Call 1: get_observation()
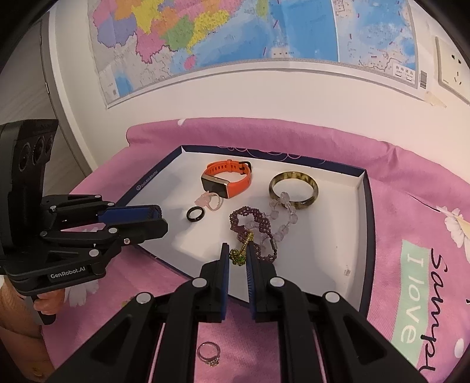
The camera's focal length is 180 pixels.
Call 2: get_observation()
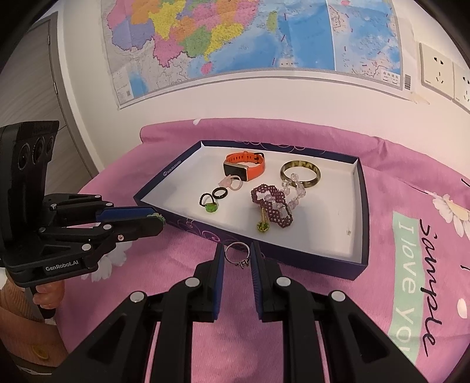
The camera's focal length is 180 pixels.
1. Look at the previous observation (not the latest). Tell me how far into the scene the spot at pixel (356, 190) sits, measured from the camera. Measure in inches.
7.8 inches
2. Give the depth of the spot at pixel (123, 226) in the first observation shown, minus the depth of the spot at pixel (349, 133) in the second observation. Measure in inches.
-6.0 inches
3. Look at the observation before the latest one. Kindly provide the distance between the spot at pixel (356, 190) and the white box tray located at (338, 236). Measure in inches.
3.2 inches
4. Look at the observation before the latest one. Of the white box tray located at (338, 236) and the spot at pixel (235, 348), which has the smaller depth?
The spot at pixel (235, 348)
